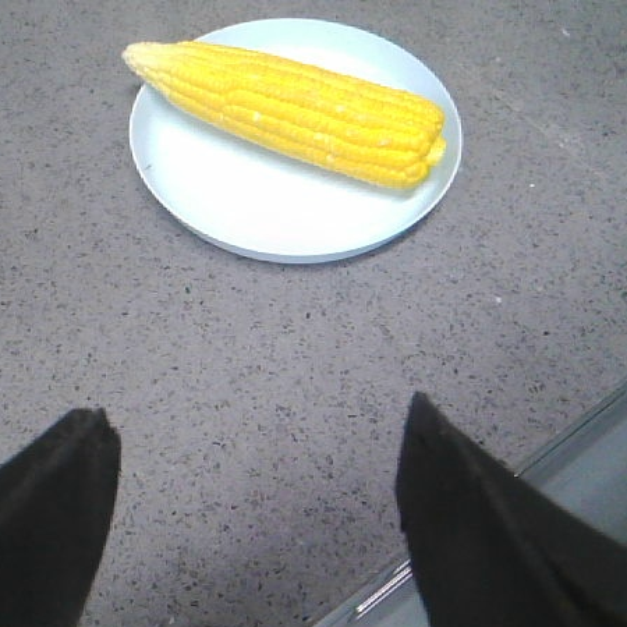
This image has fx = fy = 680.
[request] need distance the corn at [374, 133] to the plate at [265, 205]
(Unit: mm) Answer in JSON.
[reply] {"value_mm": 68}
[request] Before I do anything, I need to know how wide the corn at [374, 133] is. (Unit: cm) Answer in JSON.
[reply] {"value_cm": 4.6}
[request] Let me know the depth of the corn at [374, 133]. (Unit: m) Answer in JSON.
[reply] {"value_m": 0.345}
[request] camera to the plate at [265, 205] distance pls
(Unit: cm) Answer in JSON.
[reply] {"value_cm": 36.8}
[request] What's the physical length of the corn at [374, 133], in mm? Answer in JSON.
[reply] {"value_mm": 180}
